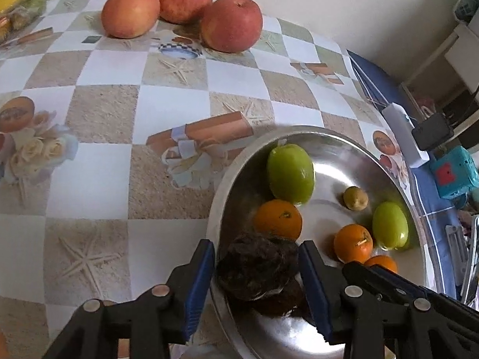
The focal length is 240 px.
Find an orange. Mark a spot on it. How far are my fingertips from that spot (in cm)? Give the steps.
Where the fingertips would meet: at (253, 244), depth ≈ 13.1 cm
Orange: at (276, 217), depth ≈ 16.2 cm
Ahead = object depth - fingertip depth = 16.2 - 13.1 = 3.1 cm
Right of the fingertips ≈ 1.6 cm
Down from the fingertips ≈ -1.1 cm
Distance = √(ahead² + right² + down²) = √(3.1² + 1.6² + (-1.1)²) = 3.7 cm
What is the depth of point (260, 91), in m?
0.242
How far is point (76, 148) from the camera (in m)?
0.148
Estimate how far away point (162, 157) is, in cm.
17.5
